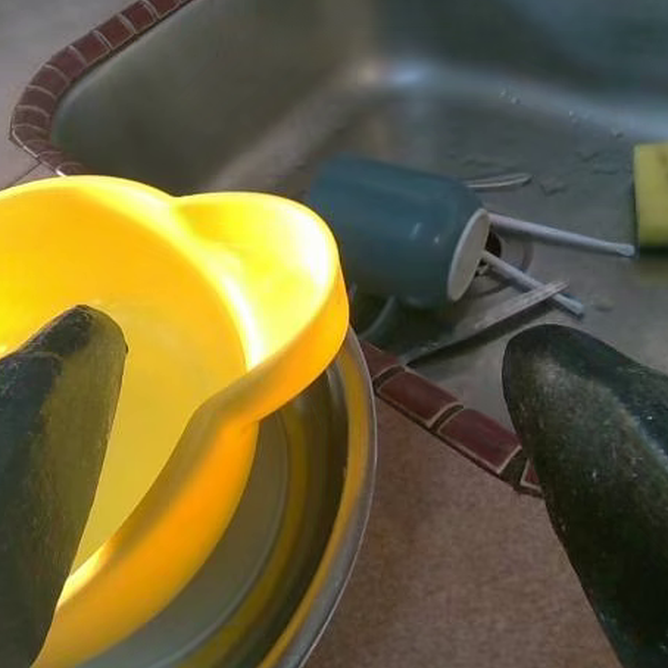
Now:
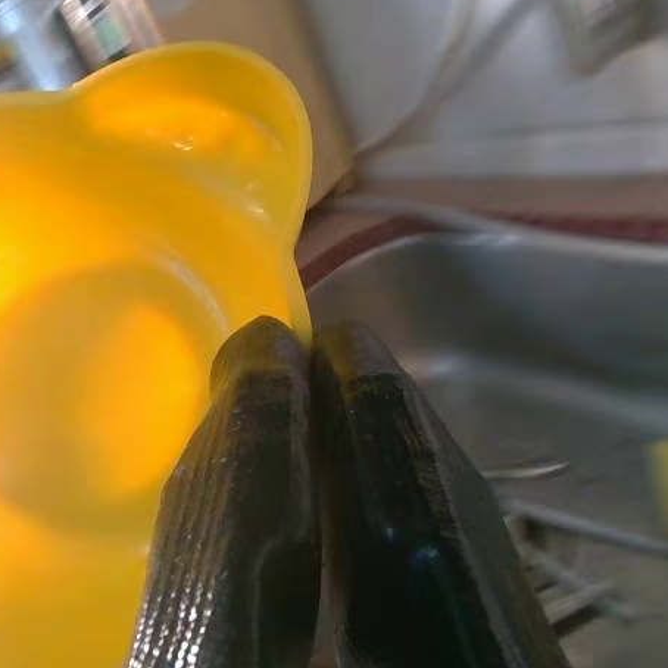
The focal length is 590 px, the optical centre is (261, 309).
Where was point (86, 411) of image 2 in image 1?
out of view
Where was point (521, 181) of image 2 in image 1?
out of view
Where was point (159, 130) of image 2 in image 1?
out of view
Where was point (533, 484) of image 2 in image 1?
[494, 195]
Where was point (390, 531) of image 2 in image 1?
on the gripper
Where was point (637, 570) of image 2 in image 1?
[592, 270]
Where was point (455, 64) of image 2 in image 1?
out of view
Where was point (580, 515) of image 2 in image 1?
[541, 222]
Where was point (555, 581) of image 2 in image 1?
[509, 282]
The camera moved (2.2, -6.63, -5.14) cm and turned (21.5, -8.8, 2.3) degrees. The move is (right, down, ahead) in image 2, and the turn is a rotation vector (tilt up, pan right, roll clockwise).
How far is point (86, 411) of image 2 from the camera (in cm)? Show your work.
Match in image 1: out of view, so can't triangulate
Depth by eye ≈ 14.0 cm
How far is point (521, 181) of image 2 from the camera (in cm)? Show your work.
Match in image 1: out of view, so can't triangulate
Depth by eye ≈ 49.5 cm
